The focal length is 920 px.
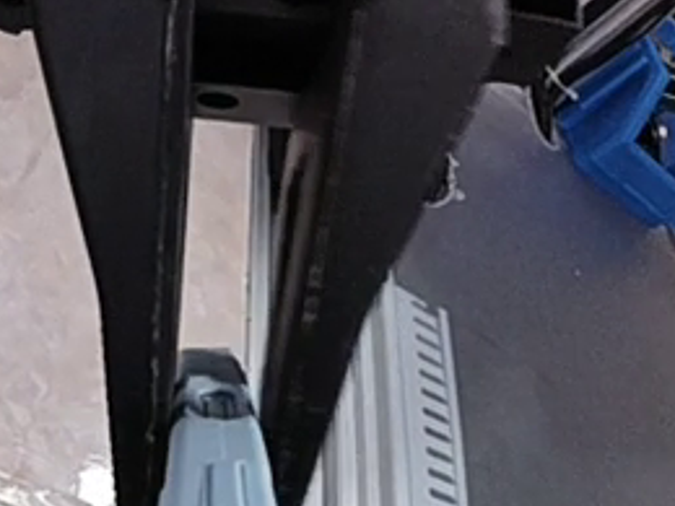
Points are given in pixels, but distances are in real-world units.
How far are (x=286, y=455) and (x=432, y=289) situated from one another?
14.73 inches

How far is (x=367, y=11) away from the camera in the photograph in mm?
113

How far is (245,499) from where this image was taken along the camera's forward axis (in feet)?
0.278

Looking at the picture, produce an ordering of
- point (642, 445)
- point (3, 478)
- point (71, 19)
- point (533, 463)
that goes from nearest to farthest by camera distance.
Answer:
point (71, 19) < point (3, 478) < point (533, 463) < point (642, 445)

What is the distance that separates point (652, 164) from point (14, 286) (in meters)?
0.595

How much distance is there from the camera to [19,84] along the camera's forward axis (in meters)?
0.365

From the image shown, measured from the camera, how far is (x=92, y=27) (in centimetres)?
10.8

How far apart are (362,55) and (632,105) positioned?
0.667 m

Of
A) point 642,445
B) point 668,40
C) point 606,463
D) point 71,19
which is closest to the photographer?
point 71,19

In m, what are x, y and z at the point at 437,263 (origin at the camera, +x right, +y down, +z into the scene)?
(0.056, 0.005, 0.513)

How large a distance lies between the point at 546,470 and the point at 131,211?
0.413 meters

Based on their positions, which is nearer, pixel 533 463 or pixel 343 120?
pixel 343 120

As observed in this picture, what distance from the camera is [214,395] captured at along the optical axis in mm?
121

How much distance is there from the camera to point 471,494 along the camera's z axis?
42.3 cm

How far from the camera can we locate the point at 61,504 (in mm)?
273

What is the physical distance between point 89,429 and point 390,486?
14.5cm

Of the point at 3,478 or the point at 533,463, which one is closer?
the point at 3,478

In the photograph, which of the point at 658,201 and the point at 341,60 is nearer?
the point at 341,60

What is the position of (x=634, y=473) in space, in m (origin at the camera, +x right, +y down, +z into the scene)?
(0.192, 0.136, 0.555)

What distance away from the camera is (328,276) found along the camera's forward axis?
4.66 inches

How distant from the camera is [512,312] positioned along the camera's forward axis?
0.546 meters

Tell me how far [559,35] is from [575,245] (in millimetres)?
554

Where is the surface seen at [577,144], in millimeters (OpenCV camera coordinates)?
(205, -93, 761)
